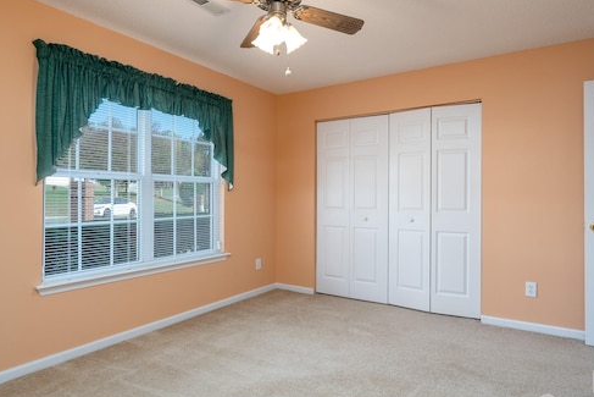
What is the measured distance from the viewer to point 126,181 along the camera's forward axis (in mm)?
3230

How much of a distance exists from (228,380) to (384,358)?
43.1 inches

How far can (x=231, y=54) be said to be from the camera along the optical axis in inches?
136

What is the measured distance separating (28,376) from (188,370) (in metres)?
0.99

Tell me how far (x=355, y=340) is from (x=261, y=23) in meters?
2.45

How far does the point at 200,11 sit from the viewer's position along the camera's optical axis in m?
2.67

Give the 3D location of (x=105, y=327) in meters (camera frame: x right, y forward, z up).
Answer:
(-1.46, 3.07, -0.99)

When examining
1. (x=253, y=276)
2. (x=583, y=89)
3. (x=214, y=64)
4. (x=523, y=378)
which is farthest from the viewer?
(x=253, y=276)

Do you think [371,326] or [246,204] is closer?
[371,326]

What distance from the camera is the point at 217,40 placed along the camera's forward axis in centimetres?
316

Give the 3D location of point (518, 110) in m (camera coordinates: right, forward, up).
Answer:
(2.00, 3.18, 0.79)

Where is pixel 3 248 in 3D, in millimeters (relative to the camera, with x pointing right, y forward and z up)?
(-1835, 2537, -307)

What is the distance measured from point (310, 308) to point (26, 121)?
2.88m

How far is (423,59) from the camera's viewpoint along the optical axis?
135 inches

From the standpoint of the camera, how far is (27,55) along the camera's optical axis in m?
2.60

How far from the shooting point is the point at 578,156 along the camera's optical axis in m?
2.91

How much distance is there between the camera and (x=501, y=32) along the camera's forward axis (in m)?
2.78

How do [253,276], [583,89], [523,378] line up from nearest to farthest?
1. [523,378]
2. [583,89]
3. [253,276]

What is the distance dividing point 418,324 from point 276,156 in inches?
102

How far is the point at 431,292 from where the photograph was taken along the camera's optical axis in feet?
12.2

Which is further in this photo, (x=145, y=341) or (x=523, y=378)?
(x=145, y=341)

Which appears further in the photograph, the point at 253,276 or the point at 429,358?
the point at 253,276

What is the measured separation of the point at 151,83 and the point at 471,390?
330 centimetres
